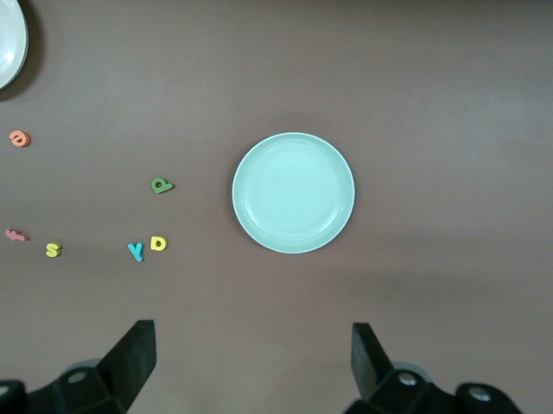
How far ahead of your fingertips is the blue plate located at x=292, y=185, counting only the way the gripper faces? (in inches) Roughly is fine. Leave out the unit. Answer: 16
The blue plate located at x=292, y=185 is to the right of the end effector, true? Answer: Yes
